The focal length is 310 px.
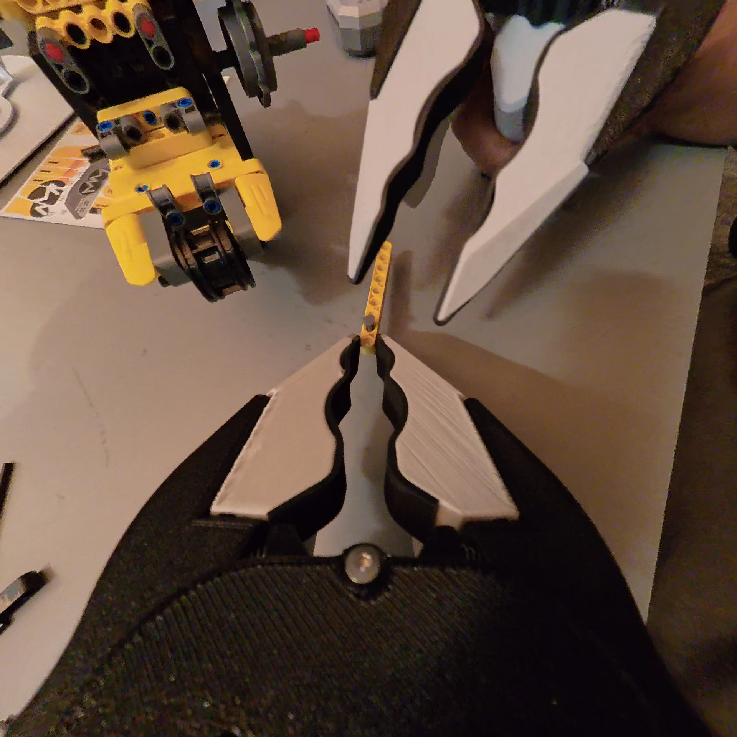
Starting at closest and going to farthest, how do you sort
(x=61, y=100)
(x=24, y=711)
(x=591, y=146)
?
(x=591, y=146) < (x=24, y=711) < (x=61, y=100)

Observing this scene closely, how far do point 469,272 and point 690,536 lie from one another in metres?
0.177

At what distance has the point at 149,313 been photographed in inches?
7.81

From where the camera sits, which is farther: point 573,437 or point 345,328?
point 345,328

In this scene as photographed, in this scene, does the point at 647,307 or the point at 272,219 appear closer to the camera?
the point at 272,219

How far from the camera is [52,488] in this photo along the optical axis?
0.162 meters

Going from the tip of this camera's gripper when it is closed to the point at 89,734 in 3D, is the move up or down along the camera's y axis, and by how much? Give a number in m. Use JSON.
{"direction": "down", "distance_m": 0.057}

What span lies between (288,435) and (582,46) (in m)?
0.144

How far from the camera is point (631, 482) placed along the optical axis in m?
0.142

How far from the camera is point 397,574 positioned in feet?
0.166

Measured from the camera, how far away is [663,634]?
16.2cm

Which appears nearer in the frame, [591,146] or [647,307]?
[591,146]

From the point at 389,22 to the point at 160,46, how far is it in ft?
0.279

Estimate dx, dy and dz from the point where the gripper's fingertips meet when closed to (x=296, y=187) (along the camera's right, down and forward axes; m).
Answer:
(-0.054, -0.120, 0.078)

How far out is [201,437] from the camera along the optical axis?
0.166 m

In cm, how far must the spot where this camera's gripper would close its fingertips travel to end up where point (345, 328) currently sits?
3.5

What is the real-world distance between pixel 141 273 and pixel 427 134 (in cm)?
12.0

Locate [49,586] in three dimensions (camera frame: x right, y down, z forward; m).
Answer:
(-0.149, 0.102, 0.145)

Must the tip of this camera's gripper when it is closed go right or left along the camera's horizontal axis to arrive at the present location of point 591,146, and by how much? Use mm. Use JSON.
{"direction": "right", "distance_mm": 68}

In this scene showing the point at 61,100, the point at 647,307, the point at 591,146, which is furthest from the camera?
the point at 61,100

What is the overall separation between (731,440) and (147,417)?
30.3cm

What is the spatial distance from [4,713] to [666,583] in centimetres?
30.8

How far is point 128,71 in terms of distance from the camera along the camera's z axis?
0.427 ft

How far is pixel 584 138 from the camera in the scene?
0.094m

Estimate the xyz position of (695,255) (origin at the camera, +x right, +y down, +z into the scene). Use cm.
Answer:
(19.3, -6.7, 18.3)

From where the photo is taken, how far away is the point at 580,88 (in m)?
0.094

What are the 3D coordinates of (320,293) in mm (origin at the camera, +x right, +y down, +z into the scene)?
(-30, -47, 194)
